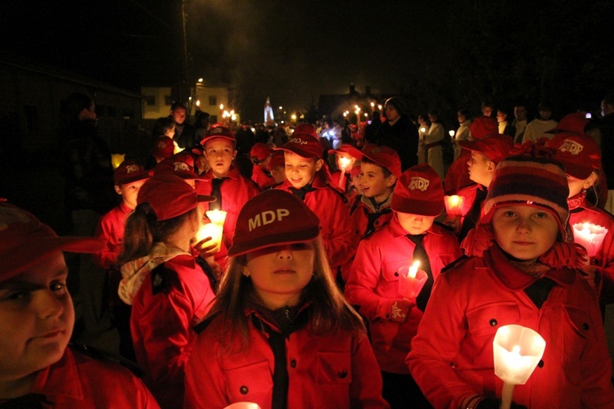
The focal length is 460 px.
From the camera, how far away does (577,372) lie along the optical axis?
214 centimetres

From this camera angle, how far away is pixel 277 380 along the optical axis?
6.82 feet

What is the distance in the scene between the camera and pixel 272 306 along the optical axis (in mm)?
2221

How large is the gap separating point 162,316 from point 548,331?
1954 millimetres

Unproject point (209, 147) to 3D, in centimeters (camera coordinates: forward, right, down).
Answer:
(544, -114, -67)

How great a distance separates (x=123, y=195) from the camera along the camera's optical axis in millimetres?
4562

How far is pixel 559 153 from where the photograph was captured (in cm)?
360

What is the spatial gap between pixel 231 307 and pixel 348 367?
62 cm

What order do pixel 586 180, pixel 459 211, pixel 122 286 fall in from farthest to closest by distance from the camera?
pixel 459 211 → pixel 586 180 → pixel 122 286

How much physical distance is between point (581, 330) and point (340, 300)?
1130mm

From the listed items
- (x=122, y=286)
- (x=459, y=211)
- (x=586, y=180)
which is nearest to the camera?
(x=122, y=286)

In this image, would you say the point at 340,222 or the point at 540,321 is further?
the point at 340,222

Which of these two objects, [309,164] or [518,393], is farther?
[309,164]

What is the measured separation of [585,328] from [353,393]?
1.14m

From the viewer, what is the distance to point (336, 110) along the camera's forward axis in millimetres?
55375

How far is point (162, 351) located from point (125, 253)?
2.32 ft

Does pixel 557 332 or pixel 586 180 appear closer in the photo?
pixel 557 332

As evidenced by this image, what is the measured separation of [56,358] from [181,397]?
1.32 metres

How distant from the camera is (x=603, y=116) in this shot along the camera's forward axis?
21.6 feet

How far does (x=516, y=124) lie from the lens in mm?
12641

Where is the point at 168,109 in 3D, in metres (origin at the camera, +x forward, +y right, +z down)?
(64.19, -19.32, -13.28)

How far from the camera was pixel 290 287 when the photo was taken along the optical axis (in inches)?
84.0

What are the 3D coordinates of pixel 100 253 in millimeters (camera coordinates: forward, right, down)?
(4254, -1907, 449)
